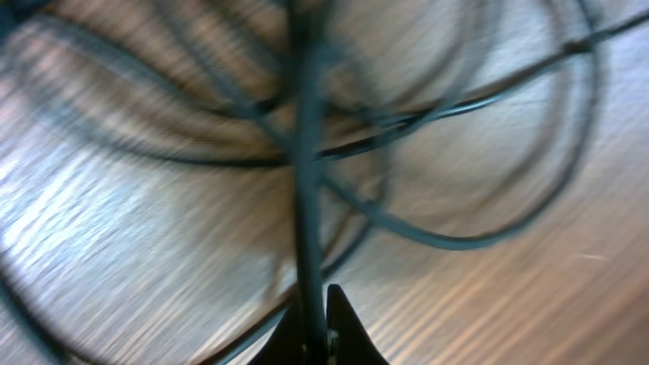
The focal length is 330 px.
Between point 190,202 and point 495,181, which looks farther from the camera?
point 495,181

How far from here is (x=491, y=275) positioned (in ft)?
0.436

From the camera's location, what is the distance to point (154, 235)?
95mm

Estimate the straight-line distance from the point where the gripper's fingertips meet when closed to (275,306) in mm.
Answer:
26

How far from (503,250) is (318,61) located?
0.336 feet

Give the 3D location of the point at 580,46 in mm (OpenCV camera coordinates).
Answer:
(83, -45, 106)

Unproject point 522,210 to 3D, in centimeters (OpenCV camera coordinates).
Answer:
(7.5, 1.0, 12.5)

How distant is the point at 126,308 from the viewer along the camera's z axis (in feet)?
0.330

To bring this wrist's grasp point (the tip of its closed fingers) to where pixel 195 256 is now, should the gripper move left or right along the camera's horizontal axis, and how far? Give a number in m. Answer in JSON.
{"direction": "left", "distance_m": 0.039}

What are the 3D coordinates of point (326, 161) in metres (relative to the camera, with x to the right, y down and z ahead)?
(0.000, -0.007, 0.099)

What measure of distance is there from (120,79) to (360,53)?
0.203 feet

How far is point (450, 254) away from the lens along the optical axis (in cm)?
12.4

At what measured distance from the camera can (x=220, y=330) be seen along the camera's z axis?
0.366 ft

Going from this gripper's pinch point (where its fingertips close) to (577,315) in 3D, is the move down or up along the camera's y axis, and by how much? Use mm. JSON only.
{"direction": "down", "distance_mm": 30}

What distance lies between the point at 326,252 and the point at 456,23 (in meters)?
0.081

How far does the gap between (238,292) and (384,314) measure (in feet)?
0.186

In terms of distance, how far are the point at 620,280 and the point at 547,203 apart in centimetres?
7.1

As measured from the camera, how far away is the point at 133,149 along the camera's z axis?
0.086m

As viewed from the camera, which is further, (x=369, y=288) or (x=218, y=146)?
(x=369, y=288)

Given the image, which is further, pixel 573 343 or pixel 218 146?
pixel 573 343

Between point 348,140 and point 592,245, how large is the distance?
124 mm

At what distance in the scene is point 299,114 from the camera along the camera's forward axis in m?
0.093

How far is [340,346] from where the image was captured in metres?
0.060

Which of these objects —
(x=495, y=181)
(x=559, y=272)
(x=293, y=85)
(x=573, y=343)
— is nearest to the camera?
(x=293, y=85)

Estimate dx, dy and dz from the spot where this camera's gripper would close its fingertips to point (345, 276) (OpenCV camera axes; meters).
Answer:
(0.008, -0.001, 0.021)

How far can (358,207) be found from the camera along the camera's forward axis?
0.353 ft

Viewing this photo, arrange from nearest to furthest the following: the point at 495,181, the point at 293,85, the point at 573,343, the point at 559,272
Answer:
the point at 293,85 < the point at 495,181 < the point at 559,272 < the point at 573,343
